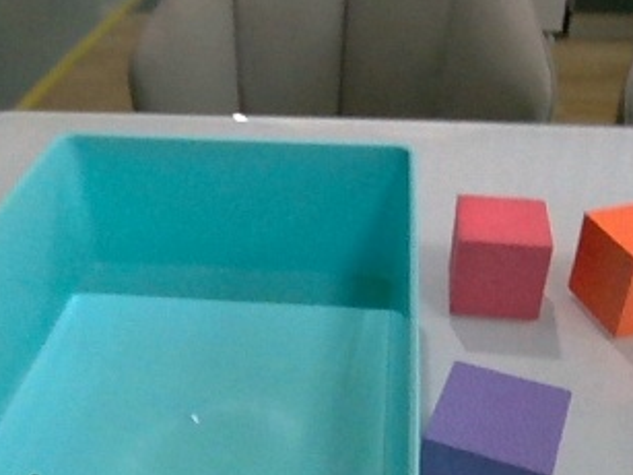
Question: I'd like the distance from the camera to the surface at (x=353, y=114). (Unit: centimeters) Number only.
Answer: 103.0

Question: Using depth, how far is the surface at (x=139, y=73) from the surface at (x=353, y=114)? (Unit: centimeters) Number only.
Answer: 26.4

Question: how far away is the surface at (x=306, y=323) from the surface at (x=495, y=292)
(Unit: centimeters) Number only.
Answer: 12.4

